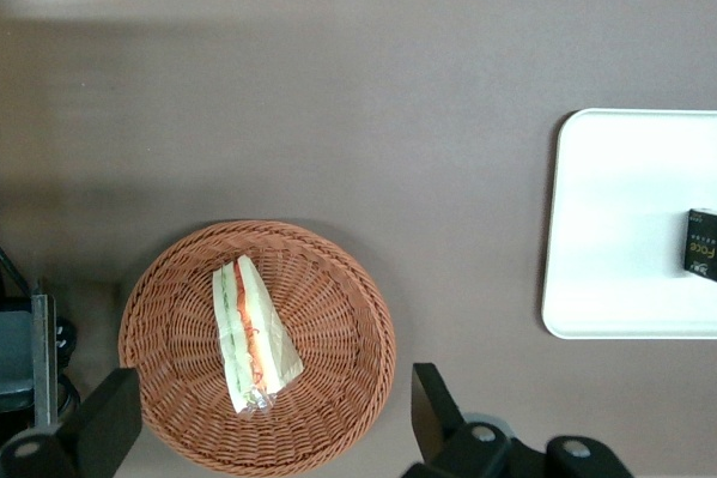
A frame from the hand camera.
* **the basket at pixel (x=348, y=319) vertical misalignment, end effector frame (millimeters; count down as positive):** +122
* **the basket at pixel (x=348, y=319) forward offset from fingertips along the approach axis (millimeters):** 347
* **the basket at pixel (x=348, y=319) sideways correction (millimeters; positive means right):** +24
